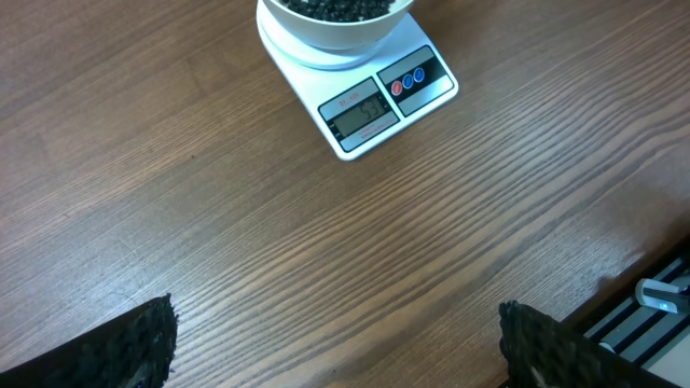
### gripper-frame offset to the white bowl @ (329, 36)?
Left by 1.4 cm; up by 6.3 cm; forward by 25.3 cm

### What lateral offset do the fingertips have to make up to be aligned with the scale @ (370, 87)?
Right by 2.5 cm

### What forward distance along the gripper's axis separates the fingertips from the scale?
Roughly 29.7 cm

### The scale: does the gripper go up or down in its camera picture to point straight at it?
Up

